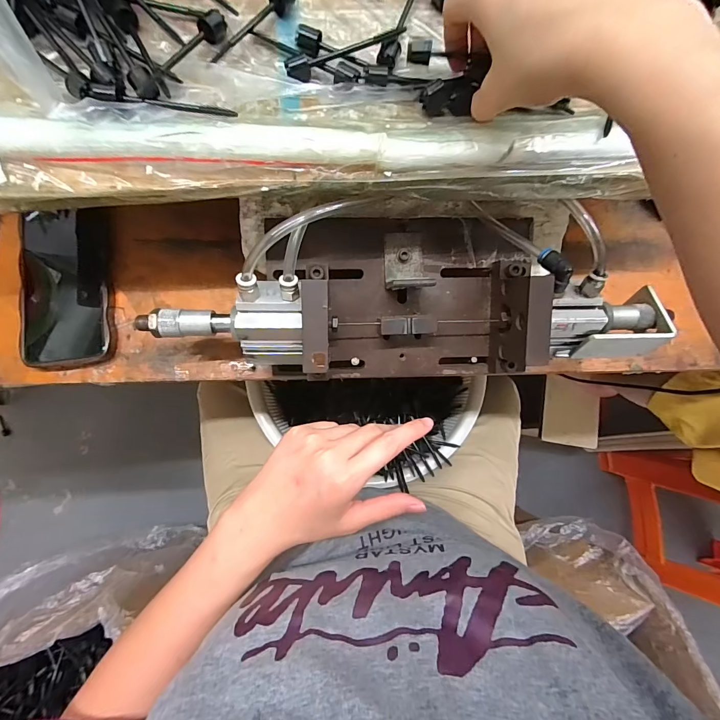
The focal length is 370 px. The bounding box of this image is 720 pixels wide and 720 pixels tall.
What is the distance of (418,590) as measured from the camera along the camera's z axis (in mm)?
226

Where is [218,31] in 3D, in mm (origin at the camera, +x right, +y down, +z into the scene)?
(-99, -229, 257)

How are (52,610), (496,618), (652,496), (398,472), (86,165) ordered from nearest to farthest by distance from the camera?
(496,618), (86,165), (398,472), (52,610), (652,496)

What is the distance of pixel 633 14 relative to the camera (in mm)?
158

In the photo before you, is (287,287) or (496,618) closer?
(496,618)

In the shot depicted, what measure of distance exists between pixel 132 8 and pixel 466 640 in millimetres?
449

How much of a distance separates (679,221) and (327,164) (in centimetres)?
20.0

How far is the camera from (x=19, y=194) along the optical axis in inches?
9.59

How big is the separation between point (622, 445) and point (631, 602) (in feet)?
1.46

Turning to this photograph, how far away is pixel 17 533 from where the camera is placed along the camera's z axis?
3.157ft

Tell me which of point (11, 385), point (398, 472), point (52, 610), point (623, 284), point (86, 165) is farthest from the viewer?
point (52, 610)

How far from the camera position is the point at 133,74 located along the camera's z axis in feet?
0.78

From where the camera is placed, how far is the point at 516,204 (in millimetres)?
354

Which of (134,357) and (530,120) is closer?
(530,120)

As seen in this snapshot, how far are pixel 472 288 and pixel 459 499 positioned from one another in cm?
30.4

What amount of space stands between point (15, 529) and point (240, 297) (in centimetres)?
116.5

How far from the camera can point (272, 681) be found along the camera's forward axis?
0.590ft

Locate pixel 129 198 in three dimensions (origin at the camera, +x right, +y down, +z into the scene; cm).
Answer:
(-16.0, -11.2, 25.6)

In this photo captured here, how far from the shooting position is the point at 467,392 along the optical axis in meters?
0.58

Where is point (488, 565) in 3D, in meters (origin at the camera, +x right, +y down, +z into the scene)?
(0.085, 0.136, 0.244)

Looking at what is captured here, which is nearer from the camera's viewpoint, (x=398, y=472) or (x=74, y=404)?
(x=398, y=472)

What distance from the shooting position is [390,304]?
1.135 feet

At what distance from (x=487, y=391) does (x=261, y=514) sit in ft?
1.34
